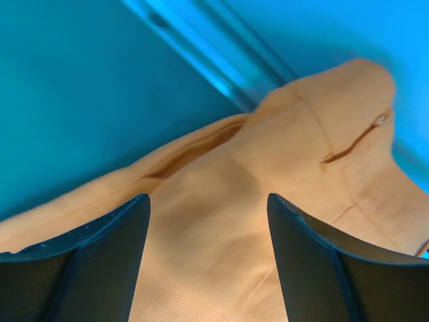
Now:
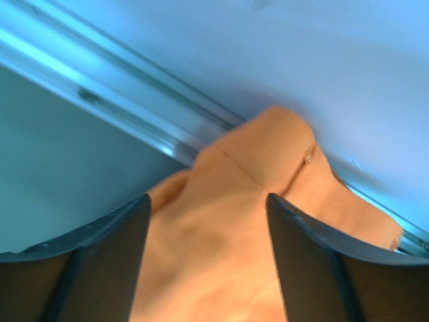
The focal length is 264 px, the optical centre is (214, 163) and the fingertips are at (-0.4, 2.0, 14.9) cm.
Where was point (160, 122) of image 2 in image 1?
[221, 61]
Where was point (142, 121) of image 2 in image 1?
[204, 55]
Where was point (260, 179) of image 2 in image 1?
[328, 131]
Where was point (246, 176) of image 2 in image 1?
[316, 124]
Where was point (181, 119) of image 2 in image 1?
[241, 64]
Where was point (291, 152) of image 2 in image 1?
[367, 109]
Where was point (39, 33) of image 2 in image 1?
out of view
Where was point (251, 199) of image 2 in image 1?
[312, 151]
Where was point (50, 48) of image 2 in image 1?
out of view
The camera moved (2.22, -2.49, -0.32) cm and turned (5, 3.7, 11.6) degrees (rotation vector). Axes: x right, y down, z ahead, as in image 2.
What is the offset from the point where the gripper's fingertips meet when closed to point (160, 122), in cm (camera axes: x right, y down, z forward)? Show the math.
In image 1: (221, 61)
Lens distortion: small
Corrected for the turn = (221, 61) rotated by (-5, -3.7, -11.6) degrees = (186, 89)
Disparity in y = 89 - 122 = -33 px
Pixels from centre = 89 - 163 = -74 px
Depth = (focal length · move down - pixels from centre · move ahead) / disparity = (264 · (-2.49) - (-74) · (-0.32)) / (-33) = (-657.36 - 23.68) / (-33) = -681.04 / (-33) = 20.6 cm
Right of the camera = (x - centre x) · depth / focal length = (160 - 214) · 20.6 / 264 = -4.2 cm
Down from the camera = (y - centre y) · depth / focal length = (122 - 163) · 20.6 / 264 = -3.2 cm
Offset = (right, down, depth) - fingertips = (-4.2, -3.2, 20.6) - (-0.4, 2.0, 14.9) = (-3.8, -5.2, 5.7) cm
Would the fingertips close on that exact spot? no
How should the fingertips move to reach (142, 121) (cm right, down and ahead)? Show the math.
In image 1: (204, 55)
Lens distortion: small
Corrected for the turn = (204, 55) rotated by (-5, -3.7, -11.6) degrees = (169, 86)
Disparity in y = 86 - 121 = -35 px
Pixels from centre = 86 - 163 = -77 px
Depth = (focal length · move down - pixels from centre · move ahead) / disparity = (264 · (-2.49) - (-77) · (-0.32)) / (-35) = (-657.36 - 24.64) / (-35) = -682 / (-35) = 19.5 cm
Right of the camera = (x - centre x) · depth / focal length = (142 - 214) · 19.5 / 264 = -5.3 cm
Down from the camera = (y - centre y) · depth / focal length = (121 - 163) · 19.5 / 264 = -3.1 cm
Offset = (right, down, depth) - fingertips = (-5.3, -3.1, 19.5) - (-0.4, 2.0, 14.9) = (-4.9, -5.1, 4.6) cm
Would the fingertips close on that exact spot? no
